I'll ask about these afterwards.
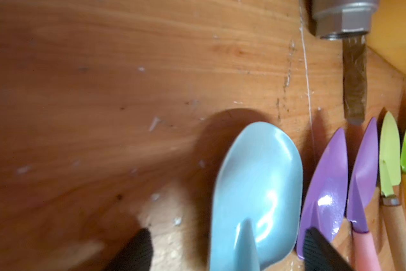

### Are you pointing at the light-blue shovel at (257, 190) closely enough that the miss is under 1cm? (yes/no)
no

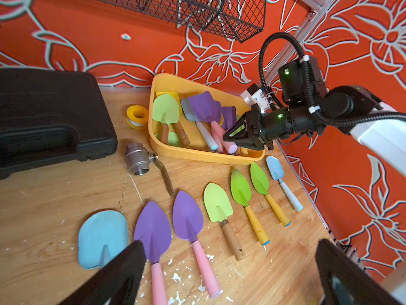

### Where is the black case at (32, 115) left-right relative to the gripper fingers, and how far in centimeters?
Something like 35.1cm left.

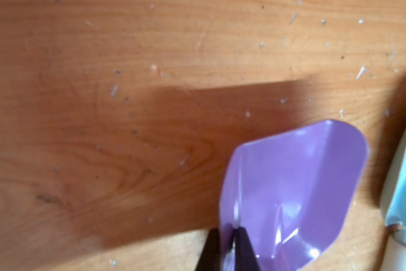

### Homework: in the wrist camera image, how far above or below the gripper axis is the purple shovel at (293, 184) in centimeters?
Roughly 1.1cm up.

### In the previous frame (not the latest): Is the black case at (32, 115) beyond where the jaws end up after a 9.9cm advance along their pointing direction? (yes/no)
yes

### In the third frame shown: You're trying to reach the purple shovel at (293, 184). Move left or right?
I'm going with right.

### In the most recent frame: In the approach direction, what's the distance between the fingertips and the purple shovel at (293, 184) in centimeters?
About 2.0cm, forward only.

